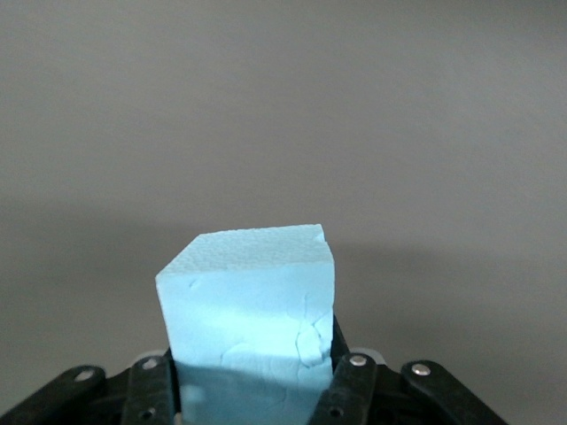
Query: Depth-wise, the small sky-blue foam cube @ <252, 309> or the spot at <148, 204>: which comes first?
Result: The small sky-blue foam cube @ <252, 309> is nearer.
Query: Measure the small sky-blue foam cube @ <252, 309> to the spot at <402, 38>, straight line.
Result: approx 31.6 centimetres
Query: What's the camera depth reading for the spot at <69, 175>?
Result: The depth is 34.5 centimetres.
Query: Find the depth of the spot at <358, 280>.
Result: Maybe 37.3 centimetres.
Query: How far does the spot at <446, 27> lie from the point of view of this shot?
Result: That's 32.4 centimetres.
Query: From the camera, how far is the spot at <409, 377>?
Result: 10.6 centimetres from the camera.
Query: the camera and the spot at <402, 38> more than 80 centimetres apart? True or false?
Result: false
